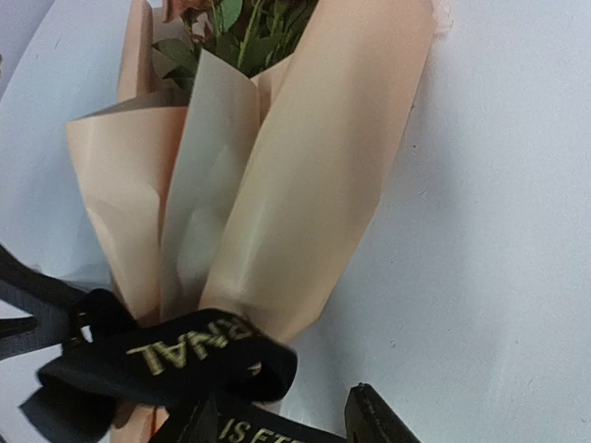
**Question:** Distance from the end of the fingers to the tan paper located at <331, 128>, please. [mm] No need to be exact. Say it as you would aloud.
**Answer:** eighty-seven millimetres

